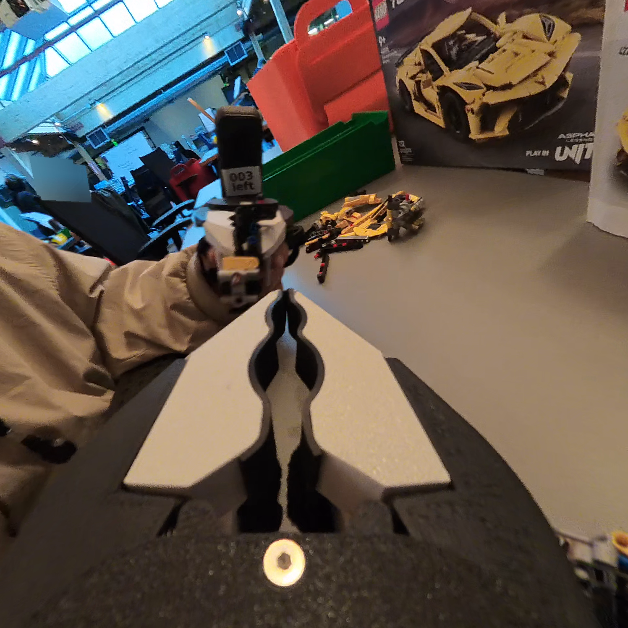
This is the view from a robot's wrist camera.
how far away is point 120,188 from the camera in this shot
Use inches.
180.8 inches.
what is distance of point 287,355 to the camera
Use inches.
14.2 inches.
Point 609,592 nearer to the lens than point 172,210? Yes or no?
Yes.
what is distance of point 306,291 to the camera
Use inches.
17.9 inches.
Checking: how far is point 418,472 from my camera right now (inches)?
2.6 inches.
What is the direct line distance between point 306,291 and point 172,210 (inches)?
58.1 inches.
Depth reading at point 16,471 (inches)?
11.5 inches.
